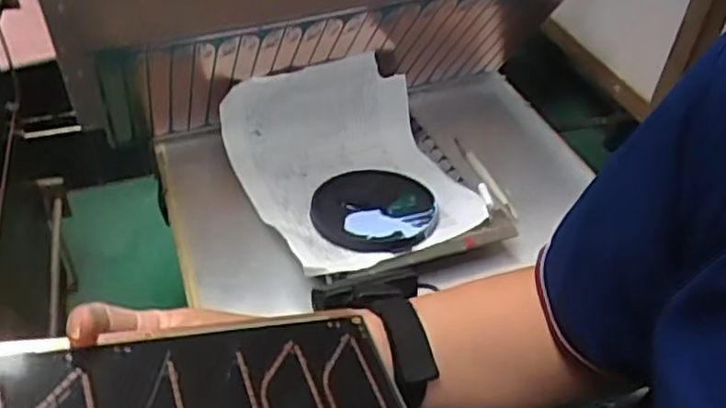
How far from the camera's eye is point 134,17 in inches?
25.00

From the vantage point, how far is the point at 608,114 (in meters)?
1.473

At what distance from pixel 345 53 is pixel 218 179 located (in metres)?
0.229

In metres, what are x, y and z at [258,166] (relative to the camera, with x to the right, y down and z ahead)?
(-0.106, -0.038, 0.699)

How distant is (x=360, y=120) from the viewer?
75.9cm

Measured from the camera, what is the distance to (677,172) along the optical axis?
288 mm

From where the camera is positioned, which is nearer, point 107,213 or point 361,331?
point 361,331

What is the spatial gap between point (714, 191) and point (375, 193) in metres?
0.448

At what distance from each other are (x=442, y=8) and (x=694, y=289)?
0.445 m

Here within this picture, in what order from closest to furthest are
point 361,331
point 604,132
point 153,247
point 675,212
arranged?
point 675,212
point 361,331
point 153,247
point 604,132

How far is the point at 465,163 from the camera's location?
79.1cm

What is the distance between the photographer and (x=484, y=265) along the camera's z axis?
665mm

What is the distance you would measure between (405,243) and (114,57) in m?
0.295

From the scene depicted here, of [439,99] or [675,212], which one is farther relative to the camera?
[439,99]

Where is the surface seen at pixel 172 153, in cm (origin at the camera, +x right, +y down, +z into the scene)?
(-21.7, -5.8, 78.2)

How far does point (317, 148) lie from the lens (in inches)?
29.83

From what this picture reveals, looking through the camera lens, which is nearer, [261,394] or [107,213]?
[261,394]

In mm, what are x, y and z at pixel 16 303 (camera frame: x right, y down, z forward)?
(-561, 161, 1110)

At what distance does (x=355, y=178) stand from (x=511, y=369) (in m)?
0.338

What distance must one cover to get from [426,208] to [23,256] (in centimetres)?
76.5

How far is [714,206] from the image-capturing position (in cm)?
26.7

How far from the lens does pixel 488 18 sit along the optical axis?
0.715 metres

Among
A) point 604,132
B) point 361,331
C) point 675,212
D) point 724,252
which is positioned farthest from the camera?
point 604,132
